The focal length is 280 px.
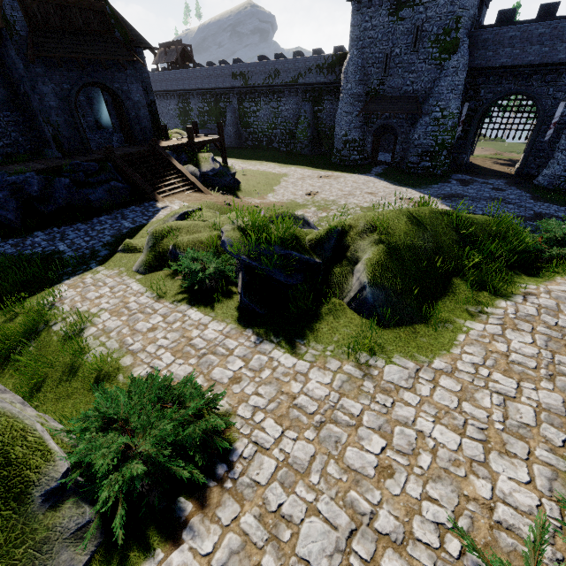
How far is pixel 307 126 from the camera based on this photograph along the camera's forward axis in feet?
118

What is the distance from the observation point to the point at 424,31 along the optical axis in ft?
78.5

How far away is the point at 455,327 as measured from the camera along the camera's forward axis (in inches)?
232

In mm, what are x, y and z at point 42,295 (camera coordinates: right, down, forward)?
(-6801, 363, 8016)

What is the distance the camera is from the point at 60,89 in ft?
52.6

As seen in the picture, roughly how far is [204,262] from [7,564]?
6.66 m

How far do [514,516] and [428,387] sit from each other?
5.82ft

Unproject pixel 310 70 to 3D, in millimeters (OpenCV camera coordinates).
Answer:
(3255, -24849, 33062)

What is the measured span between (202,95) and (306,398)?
52401 mm

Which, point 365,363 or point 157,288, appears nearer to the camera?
point 365,363

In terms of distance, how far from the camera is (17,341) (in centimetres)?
709

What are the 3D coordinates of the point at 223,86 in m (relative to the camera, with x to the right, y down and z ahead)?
(-8.66, -28.53, 41.03)

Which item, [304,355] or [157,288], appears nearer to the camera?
[304,355]

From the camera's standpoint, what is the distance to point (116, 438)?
3602 mm

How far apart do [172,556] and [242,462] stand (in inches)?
47.4

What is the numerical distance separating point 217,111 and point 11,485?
168 ft

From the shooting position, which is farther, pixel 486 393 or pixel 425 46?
pixel 425 46

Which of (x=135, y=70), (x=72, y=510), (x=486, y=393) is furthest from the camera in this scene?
(x=135, y=70)

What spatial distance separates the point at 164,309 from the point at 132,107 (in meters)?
18.7

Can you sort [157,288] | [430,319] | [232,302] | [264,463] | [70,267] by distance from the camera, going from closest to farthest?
[264,463]
[430,319]
[232,302]
[157,288]
[70,267]

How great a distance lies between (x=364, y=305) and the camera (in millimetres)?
6375

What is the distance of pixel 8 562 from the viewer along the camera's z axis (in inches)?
105

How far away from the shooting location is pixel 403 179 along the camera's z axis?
2661cm
